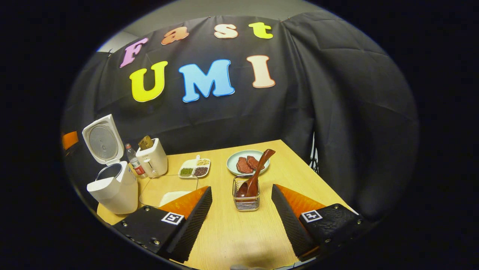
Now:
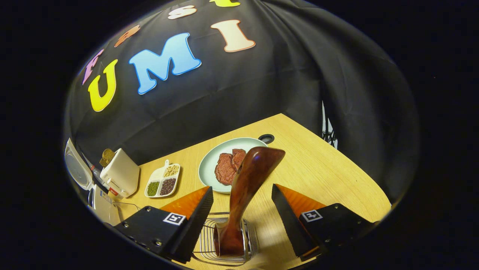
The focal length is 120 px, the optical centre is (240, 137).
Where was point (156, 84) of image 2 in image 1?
[198, 98]
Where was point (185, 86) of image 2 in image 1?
[220, 106]
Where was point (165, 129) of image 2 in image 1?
[196, 133]
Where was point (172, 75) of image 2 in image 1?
[212, 95]
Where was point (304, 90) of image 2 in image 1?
[301, 125]
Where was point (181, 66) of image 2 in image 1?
[220, 90]
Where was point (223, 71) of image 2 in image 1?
[249, 102]
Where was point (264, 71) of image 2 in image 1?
[276, 107]
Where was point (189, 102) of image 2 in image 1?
[220, 119]
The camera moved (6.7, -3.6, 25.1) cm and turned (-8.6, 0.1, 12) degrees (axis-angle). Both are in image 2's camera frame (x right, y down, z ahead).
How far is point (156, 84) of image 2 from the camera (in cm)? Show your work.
Match in image 1: (198, 98)
Lens distortion: too large to triangulate
Depth by eye: about 42.4 cm
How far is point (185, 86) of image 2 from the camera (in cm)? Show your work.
Match in image 1: (220, 106)
Lens distortion: too large to triangulate
Depth by eye: about 47.3 cm
